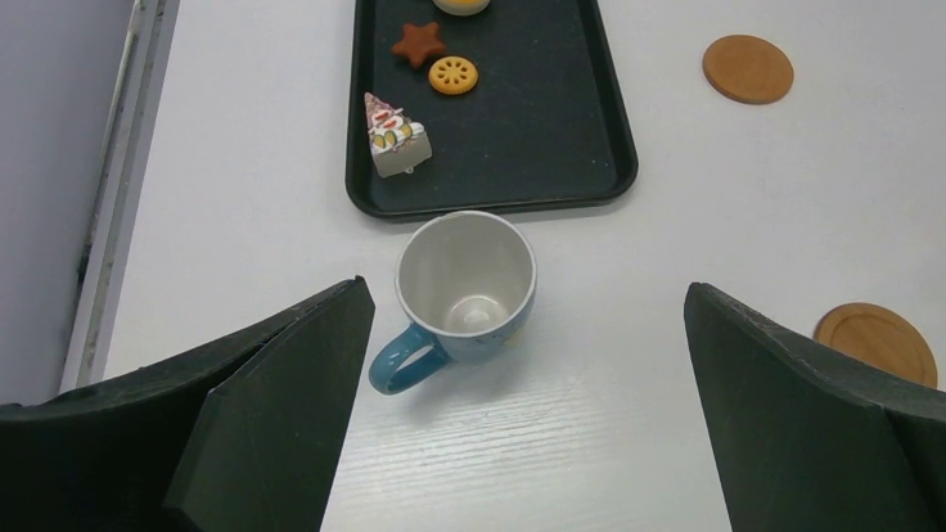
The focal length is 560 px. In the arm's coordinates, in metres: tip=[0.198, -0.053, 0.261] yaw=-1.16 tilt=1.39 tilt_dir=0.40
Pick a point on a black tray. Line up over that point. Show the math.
Black tray: at (530, 136)
Spot straight below the gripper: (526, 440)
Offset right in the image ≈ -0.004 m
Offset up in the image ≈ 0.259 m
Image right, in the arm's axes = (cos(yaw), sin(yaw)) = (cos(-1.16), sin(-1.16)) = (0.399, -0.917)
Image up, in the arm's axes = (-sin(yaw), cos(yaw)) = (0.917, 0.399)
Move = offset right × image right + offset up × image up = -0.004 × (0.399, -0.917) + 0.259 × (0.917, 0.399) = (0.236, 0.107) m
New position = tip + move = (0.198, -0.053) + (0.236, 0.107) = (0.434, 0.054) m
Length of the move = √(0.236² + 0.107²) = 0.259 m
Lined up before moving (within 0.02 m)? 0.259 ≥ 0.02, so no
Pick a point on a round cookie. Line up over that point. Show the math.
Round cookie: at (454, 75)
Spot straight below the gripper: (526, 440)
Offset right in the image ≈ -0.076 m
Offset up in the image ≈ 0.321 m
Image right, in the arm's axes = (cos(yaw), sin(yaw)) = (cos(-1.16), sin(-1.16)) = (0.399, -0.917)
Image up, in the arm's axes = (-sin(yaw), cos(yaw)) = (0.917, 0.399)
Move = offset right × image right + offset up × image up = -0.076 × (0.399, -0.917) + 0.321 × (0.917, 0.399) = (0.264, 0.198) m
New position = tip + move = (0.198, -0.053) + (0.264, 0.198) = (0.462, 0.145) m
Length of the move = √(0.264² + 0.198²) = 0.330 m
Lined up before moving (within 0.02 m)? 0.330 ≥ 0.02, so no
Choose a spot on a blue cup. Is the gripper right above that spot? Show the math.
Blue cup: at (465, 267)
Spot straight below the gripper: (526, 440)
Offset right in the image ≈ -0.044 m
Offset up in the image ≈ 0.104 m
Image right, in the arm's axes = (cos(yaw), sin(yaw)) = (cos(-1.16), sin(-1.16)) = (0.399, -0.917)
Image up, in the arm's axes = (-sin(yaw), cos(yaw)) = (0.917, 0.399)
Move = offset right × image right + offset up × image up = -0.044 × (0.399, -0.917) + 0.104 × (0.917, 0.399) = (0.078, 0.082) m
New position = tip + move = (0.198, -0.053) + (0.078, 0.082) = (0.276, 0.029) m
Length of the move = √(0.078² + 0.082²) = 0.113 m
Lined up (within 0.02 m)? 0.113 ≥ 0.02, so no
